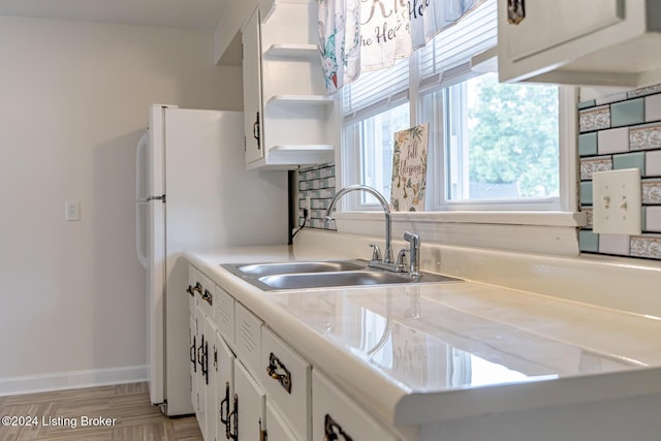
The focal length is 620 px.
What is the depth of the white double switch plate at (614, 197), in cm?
114.4
